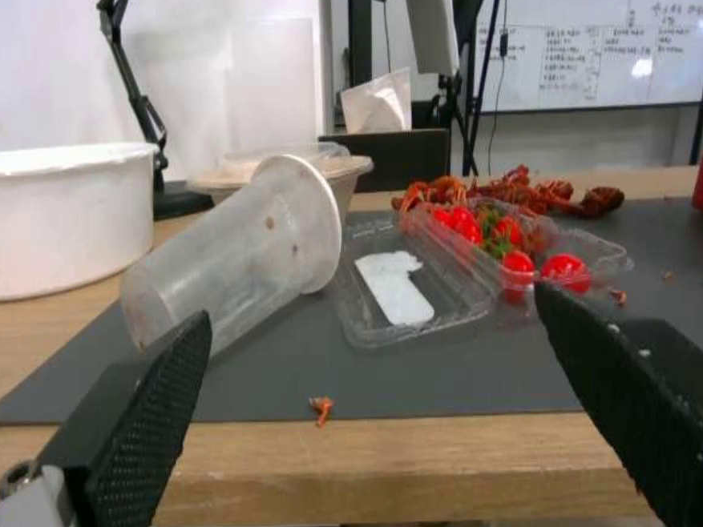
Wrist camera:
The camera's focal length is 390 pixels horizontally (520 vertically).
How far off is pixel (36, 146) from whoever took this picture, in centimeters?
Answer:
Depth: 75.9 centimeters.
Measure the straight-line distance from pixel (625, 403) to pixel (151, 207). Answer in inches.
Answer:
It's about 18.1 inches.
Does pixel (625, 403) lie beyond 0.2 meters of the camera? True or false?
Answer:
false
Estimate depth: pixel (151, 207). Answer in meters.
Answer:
It's roughly 0.437 meters from the lens.
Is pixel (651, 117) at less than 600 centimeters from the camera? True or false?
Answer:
true
